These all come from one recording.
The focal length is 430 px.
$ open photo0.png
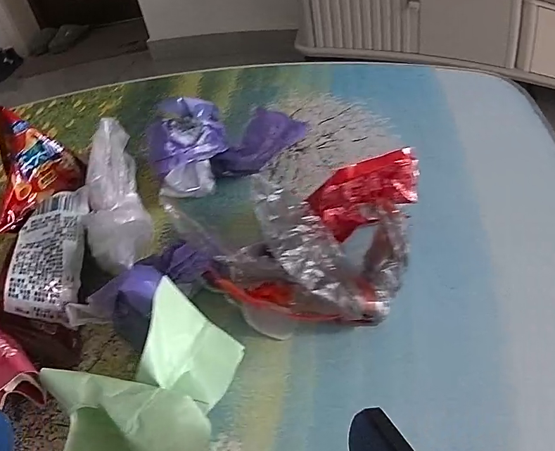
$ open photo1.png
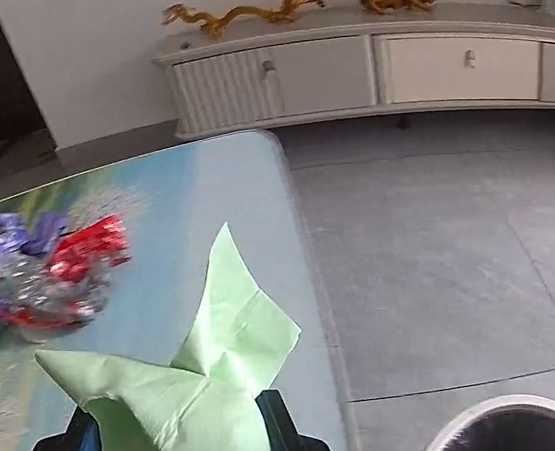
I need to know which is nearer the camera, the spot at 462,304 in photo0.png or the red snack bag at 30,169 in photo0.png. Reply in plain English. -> The nearer one is the spot at 462,304 in photo0.png.
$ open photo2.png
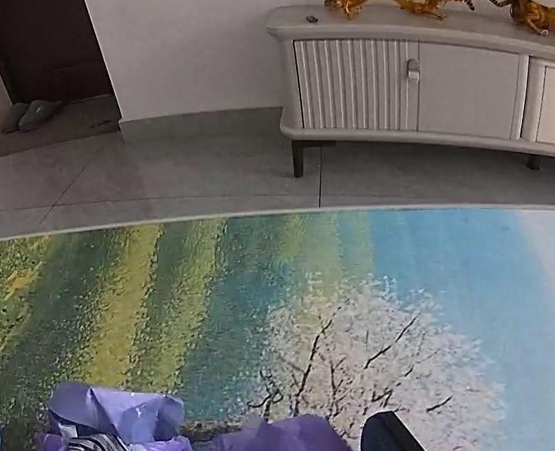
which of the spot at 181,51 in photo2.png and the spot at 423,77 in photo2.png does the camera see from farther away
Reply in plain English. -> The spot at 181,51 in photo2.png is more distant.
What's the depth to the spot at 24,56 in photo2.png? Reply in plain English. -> It's 187.9 centimeters away.
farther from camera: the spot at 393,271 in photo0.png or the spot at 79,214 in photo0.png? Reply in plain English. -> Probably the spot at 79,214 in photo0.png.
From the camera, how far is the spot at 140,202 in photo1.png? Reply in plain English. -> Depth: 40.3 centimeters.
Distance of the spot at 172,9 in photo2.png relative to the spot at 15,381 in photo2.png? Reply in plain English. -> Straight line: 126.3 centimeters.
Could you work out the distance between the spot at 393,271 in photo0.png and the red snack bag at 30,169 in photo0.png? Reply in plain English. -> Somewhere around 21.0 centimeters.
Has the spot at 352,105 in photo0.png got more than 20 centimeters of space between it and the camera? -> Yes.
